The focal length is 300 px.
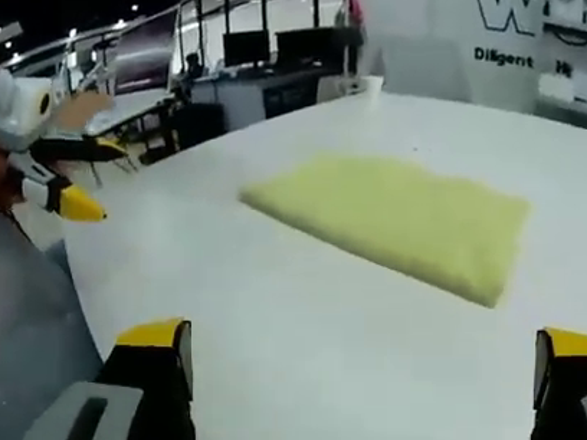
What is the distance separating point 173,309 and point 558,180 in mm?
604

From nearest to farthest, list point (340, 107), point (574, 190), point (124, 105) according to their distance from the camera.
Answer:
point (574, 190)
point (124, 105)
point (340, 107)

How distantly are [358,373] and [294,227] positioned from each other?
207 mm

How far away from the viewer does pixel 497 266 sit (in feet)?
0.82

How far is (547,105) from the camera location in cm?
162.8

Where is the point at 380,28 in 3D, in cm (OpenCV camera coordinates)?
(70.4, -170.4, 223.3)

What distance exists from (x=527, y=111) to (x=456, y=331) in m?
2.61

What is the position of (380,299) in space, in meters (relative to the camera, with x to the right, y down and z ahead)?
(0.075, 0.072, 0.257)

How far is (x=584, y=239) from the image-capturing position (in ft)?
0.82

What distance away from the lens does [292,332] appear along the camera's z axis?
0.24 m

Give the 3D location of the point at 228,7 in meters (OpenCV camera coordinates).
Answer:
(-1.354, -3.602, 4.319)

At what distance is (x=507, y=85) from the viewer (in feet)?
6.19

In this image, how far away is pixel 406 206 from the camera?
373mm

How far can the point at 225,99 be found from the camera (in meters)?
2.48

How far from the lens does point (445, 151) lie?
532 millimetres

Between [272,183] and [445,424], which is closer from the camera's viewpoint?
[445,424]

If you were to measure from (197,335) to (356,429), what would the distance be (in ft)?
0.50

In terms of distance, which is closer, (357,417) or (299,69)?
(357,417)

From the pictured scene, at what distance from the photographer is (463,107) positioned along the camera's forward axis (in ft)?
2.85

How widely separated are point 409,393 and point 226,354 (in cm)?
14.2

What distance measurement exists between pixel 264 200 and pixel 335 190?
10.4 centimetres

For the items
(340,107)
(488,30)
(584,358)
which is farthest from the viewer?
(488,30)

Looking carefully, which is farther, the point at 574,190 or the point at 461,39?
the point at 461,39
